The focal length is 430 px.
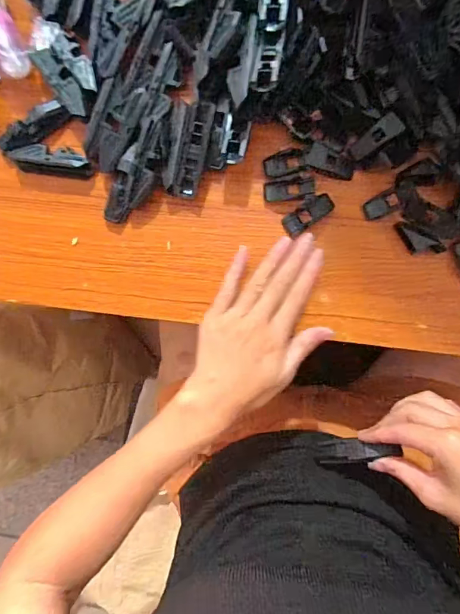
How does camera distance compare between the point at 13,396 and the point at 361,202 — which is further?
the point at 13,396

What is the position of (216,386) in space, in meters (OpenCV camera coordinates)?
(-0.011, 0.063, 0.340)

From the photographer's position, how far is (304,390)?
52.6 centimetres

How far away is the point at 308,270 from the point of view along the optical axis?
1.136ft

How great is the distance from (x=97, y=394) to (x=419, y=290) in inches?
27.27

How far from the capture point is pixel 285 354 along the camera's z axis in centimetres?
34.3

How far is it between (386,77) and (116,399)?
77.8 centimetres

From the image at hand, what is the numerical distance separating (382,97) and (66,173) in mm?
259

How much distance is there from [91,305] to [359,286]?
230 mm

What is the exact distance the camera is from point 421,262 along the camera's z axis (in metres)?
0.344

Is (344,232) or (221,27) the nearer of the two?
(221,27)

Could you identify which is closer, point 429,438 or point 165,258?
point 429,438

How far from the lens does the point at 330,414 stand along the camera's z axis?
47.9cm

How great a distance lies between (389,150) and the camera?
0.332m

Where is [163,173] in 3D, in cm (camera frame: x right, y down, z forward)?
(-5.4, -10.8, 34.4)

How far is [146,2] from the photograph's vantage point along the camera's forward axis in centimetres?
33.6

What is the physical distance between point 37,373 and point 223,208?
0.542 meters

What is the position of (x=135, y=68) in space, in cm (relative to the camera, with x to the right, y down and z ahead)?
(-7.6, -19.2, 34.0)

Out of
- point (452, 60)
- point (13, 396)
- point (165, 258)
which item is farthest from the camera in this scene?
point (13, 396)

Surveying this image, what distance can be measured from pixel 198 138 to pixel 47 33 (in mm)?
152

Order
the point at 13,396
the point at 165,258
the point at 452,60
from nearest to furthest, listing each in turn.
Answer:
the point at 452,60 → the point at 165,258 → the point at 13,396

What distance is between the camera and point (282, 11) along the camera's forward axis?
300 mm

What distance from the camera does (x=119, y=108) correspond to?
0.343 meters
